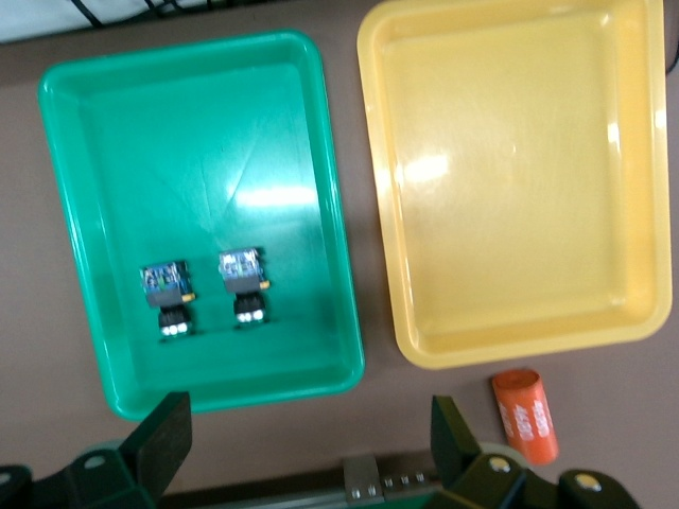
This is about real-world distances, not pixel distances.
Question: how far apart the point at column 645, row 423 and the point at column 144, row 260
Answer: ~54.2 cm.

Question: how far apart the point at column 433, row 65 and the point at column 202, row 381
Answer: ~38.2 cm.

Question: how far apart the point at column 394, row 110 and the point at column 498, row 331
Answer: ~23.8 cm.

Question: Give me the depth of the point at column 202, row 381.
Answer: ~41.5 cm.

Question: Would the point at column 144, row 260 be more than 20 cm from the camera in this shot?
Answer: Yep.

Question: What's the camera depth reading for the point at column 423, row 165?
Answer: ~39.2 cm.

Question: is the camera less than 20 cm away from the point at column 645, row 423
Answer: Nope.

